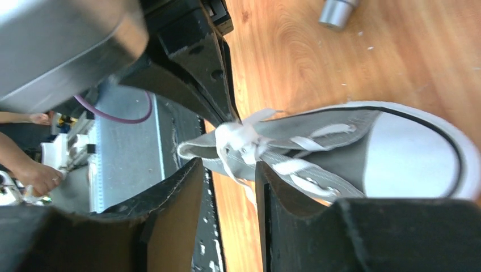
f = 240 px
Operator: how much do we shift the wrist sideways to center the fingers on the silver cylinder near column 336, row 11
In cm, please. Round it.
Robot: It's 9 cm to the right.
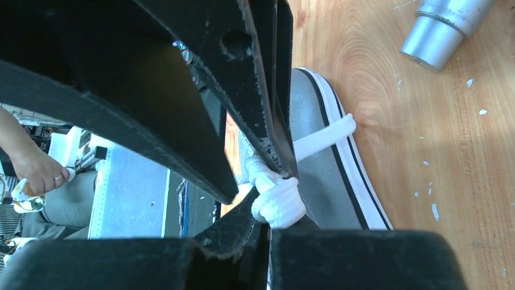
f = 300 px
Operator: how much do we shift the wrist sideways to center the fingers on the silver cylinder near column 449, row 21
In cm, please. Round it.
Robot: It's 9 cm to the right.
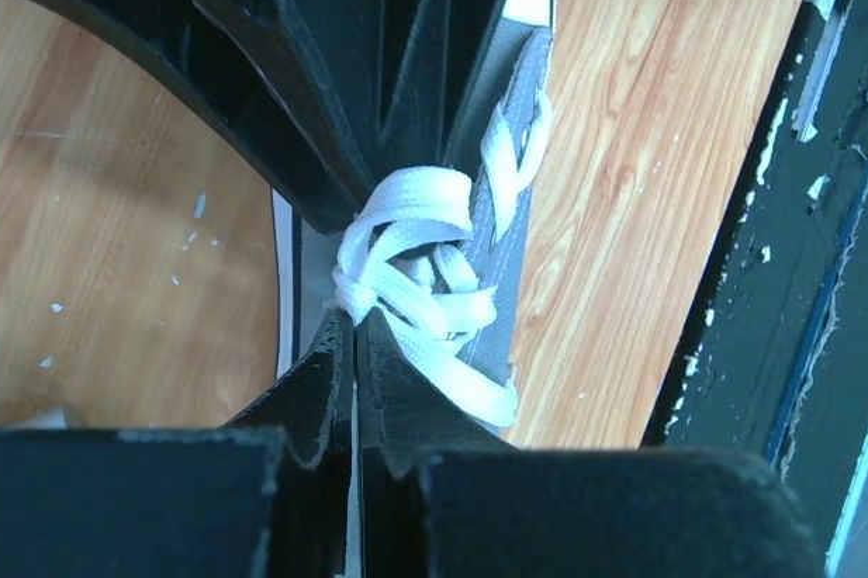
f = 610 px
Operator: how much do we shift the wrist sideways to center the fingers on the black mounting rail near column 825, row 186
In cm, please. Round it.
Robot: It's 22 cm to the right.
